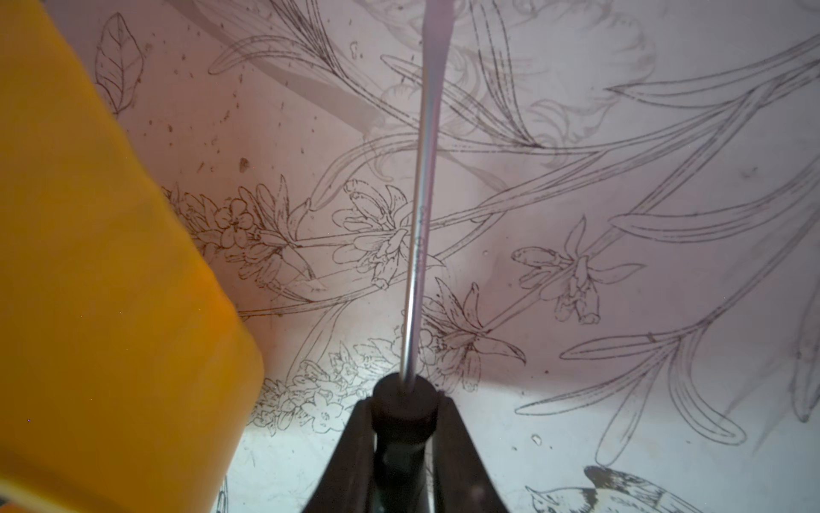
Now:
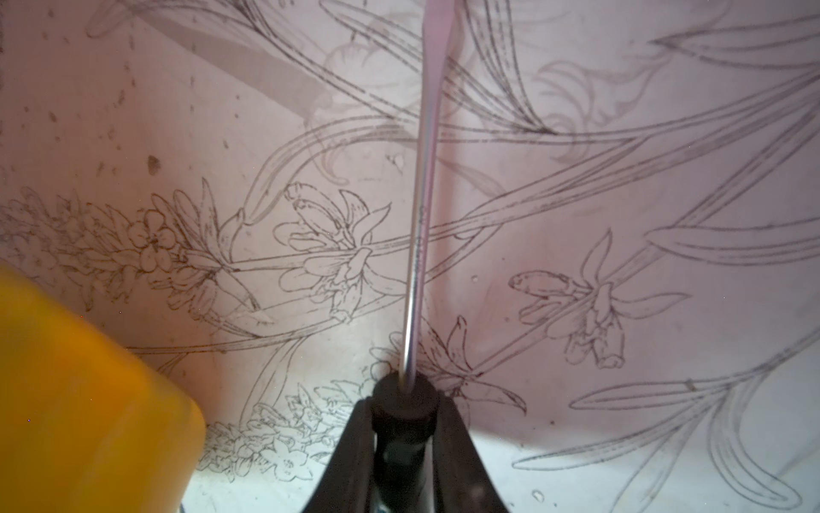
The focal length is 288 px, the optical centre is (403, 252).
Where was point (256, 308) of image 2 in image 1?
[312, 277]
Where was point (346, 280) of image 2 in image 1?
[386, 254]
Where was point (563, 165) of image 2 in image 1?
[549, 169]
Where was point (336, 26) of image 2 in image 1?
[391, 72]
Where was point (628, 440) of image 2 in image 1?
[606, 386]
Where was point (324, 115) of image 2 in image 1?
[378, 132]
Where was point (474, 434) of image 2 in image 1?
[484, 386]
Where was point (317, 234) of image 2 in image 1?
[366, 218]
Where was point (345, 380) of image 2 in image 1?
[379, 338]
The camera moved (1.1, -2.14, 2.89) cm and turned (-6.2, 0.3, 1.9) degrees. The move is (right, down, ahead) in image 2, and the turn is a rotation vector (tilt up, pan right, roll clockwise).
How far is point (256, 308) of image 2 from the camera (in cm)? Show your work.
Same point in image 1: (312, 277)
Lens distortion: small
Without the rotation = (312, 277) rotated by (6.2, -0.3, -1.9) degrees = (311, 249)
Parallax in y = 249 - 308 = -59 px
Pixels from centre = 249 - 252 = -3 px
Depth = (focal length * move down - pixels from centre * move ahead) / parallax = (288 * (-2.14) - (-3) * 2.89) / (-59) = (-616.32 - (-8.67)) / (-59) = -607.65 / (-59) = 10.3 cm
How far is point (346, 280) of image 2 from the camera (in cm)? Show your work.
Same point in image 1: (386, 254)
Lens distortion: small
Without the rotation = (386, 254) rotated by (6.2, -0.3, -1.9) degrees = (384, 223)
Parallax in y = 223 - 280 = -57 px
Pixels from centre = 223 - 252 = -29 px
Depth = (focal length * move down - pixels from centre * move ahead) / parallax = (288 * (-2.14) - (-29) * 2.89) / (-57) = (-616.32 - (-83.81)) / (-57) = -532.51 / (-57) = 9.3 cm
